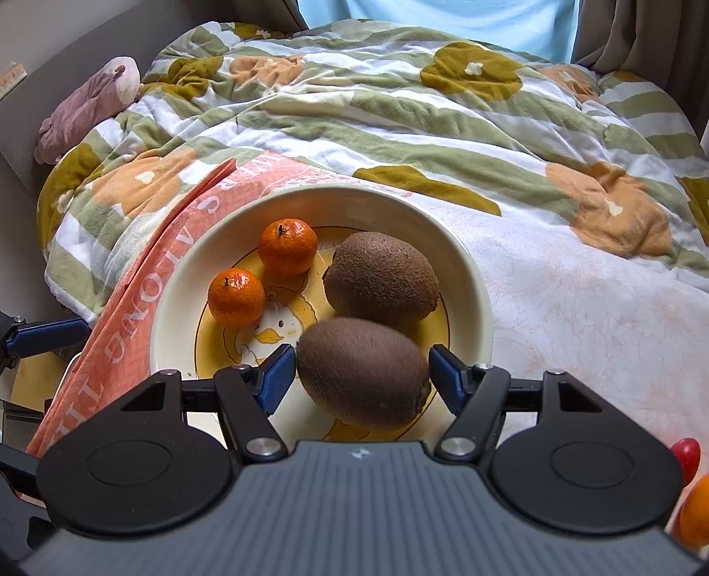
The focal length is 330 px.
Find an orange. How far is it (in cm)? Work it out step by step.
Location: (289, 243)
Edge pixels: (258, 247), (317, 247)
Size in pixels = 317 - 258 = 59 px
Physical size ≈ 3.9 cm
Distance from the camera = focal length × physical size / size in pixels = 330 × 3.9 / 59 = 21.8 cm
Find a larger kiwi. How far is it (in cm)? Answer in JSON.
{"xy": [360, 371], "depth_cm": 11.4}
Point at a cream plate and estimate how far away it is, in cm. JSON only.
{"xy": [188, 340], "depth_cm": 19.2}
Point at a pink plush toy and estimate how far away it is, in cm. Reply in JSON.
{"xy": [111, 88], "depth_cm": 62.1}
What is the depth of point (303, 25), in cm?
111.5
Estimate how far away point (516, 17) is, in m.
0.869
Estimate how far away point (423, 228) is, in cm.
20.2
